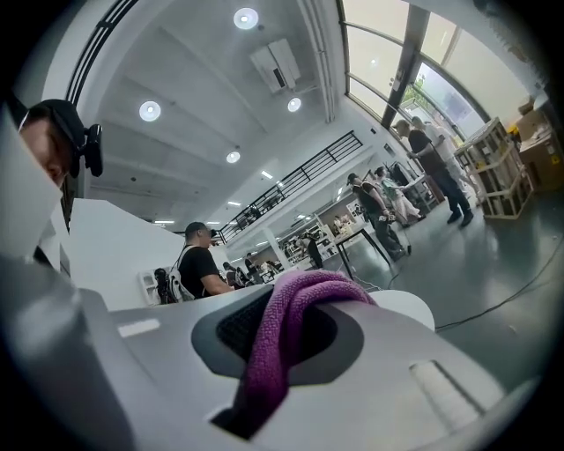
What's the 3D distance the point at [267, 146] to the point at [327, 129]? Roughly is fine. 2.5 m
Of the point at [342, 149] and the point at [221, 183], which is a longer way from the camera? The point at [221, 183]
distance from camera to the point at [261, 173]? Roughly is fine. 5.5 m
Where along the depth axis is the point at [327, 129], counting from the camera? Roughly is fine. 4.6 m
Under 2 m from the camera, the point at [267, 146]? No
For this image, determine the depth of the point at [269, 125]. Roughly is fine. 4.2 m
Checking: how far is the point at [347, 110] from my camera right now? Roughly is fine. 3.6 m
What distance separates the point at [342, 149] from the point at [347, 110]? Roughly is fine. 1.4 m
